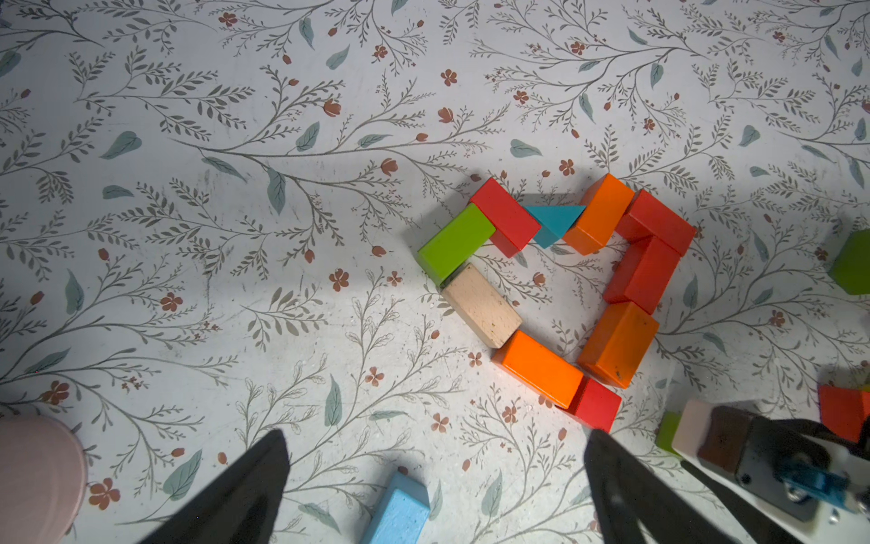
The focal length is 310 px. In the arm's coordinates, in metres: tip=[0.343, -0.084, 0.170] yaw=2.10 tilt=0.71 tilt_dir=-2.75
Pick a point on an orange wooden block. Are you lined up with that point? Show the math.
Orange wooden block: pixel (524, 357)
Going straight down, the gripper lands at: (412, 386)
Error right in the image ≈ 0.082 m
Error up in the image ≈ 0.022 m
Image right, in the arm's axes = (cos(yaw), sin(yaw)) = (cos(2.10), sin(2.10)) = (-0.505, 0.863)
Image up, in the arm's axes = (-sin(yaw), cos(yaw)) = (-0.863, -0.505)
Move = error right × image right + error up × image up = 0.082 × (-0.505, 0.863) + 0.022 × (-0.863, -0.505) = (-0.060, 0.060) m
Goal = tip + move = (0.343, -0.084) + (-0.060, 0.060) = (0.283, -0.024) m
Length of the move = √((-0.060)² + 0.060²) = 0.085 m
Lined up (within 0.02 m)? 0.085 ≥ 0.02, so no
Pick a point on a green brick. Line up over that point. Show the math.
Green brick: pixel (454, 244)
Going straight down, the gripper lands at: (412, 386)
Error right in the image ≈ 0.030 m
Error up in the image ≈ 0.102 m
Image right, in the arm's axes = (cos(yaw), sin(yaw)) = (cos(2.10), sin(2.10)) = (-0.505, 0.863)
Image up, in the arm's axes = (-sin(yaw), cos(yaw)) = (-0.863, -0.505)
Move = error right × image right + error up × image up = 0.030 × (-0.505, 0.863) + 0.102 × (-0.863, -0.505) = (-0.103, -0.026) m
Goal = tip + move = (0.343, -0.084) + (-0.103, -0.026) = (0.240, -0.110) m
Length of the move = √((-0.103)² + (-0.026)²) = 0.106 m
Lined up to begin with (within 0.02 m)? 0.106 ≥ 0.02, so no
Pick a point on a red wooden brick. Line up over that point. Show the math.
Red wooden brick: pixel (648, 220)
Going straight down, the gripper lands at: (412, 386)
Error right in the image ≈ 0.199 m
Error up in the image ≈ 0.129 m
Image right, in the arm's axes = (cos(yaw), sin(yaw)) = (cos(2.10), sin(2.10)) = (-0.505, 0.863)
Image up, in the arm's axes = (-sin(yaw), cos(yaw)) = (-0.863, -0.505)
Move = error right × image right + error up × image up = 0.199 × (-0.505, 0.863) + 0.129 × (-0.863, -0.505) = (-0.212, 0.107) m
Goal = tip + move = (0.343, -0.084) + (-0.212, 0.107) = (0.131, 0.023) m
Length of the move = √((-0.212)² + 0.107²) = 0.237 m
Lined up to begin with (within 0.02 m)? 0.237 ≥ 0.02, so no
